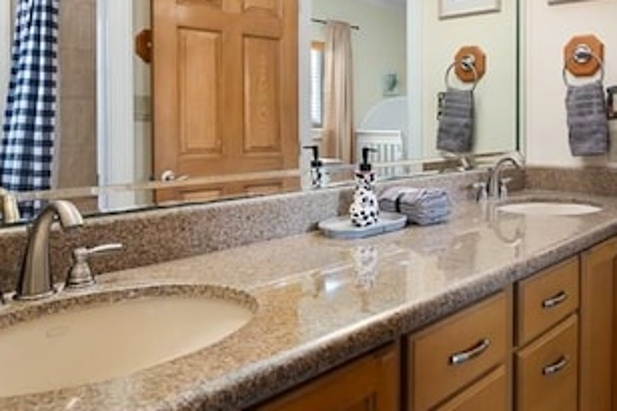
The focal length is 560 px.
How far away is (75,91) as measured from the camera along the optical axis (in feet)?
3.89

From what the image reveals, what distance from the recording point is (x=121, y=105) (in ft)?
4.09

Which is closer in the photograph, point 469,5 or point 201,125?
point 201,125

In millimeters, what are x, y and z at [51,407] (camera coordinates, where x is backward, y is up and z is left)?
(-660, -194, 243)

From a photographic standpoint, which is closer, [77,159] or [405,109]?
[77,159]

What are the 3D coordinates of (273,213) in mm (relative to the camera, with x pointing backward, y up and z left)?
(-1446, -14, 73)

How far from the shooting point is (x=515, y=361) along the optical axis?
3.88 ft

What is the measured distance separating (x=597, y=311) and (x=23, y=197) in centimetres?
136

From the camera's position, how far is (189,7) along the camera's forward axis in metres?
1.31

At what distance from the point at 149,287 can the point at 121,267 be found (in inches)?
6.1

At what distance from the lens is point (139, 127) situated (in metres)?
1.27

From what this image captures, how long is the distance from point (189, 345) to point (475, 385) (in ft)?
1.72

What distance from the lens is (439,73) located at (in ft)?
6.65

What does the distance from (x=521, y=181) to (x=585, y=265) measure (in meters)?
0.89

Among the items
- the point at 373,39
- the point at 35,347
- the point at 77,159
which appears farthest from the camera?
the point at 373,39

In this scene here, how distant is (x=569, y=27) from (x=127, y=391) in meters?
1.99

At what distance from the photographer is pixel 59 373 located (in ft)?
3.25

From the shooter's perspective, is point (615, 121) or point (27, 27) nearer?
point (27, 27)

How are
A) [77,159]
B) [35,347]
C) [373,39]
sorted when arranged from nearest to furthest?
1. [35,347]
2. [77,159]
3. [373,39]

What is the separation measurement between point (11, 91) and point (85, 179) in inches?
8.1

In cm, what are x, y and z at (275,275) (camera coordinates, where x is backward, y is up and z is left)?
(-111, -13, 5)

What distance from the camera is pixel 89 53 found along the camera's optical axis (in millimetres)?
1196

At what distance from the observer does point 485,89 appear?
2.15m
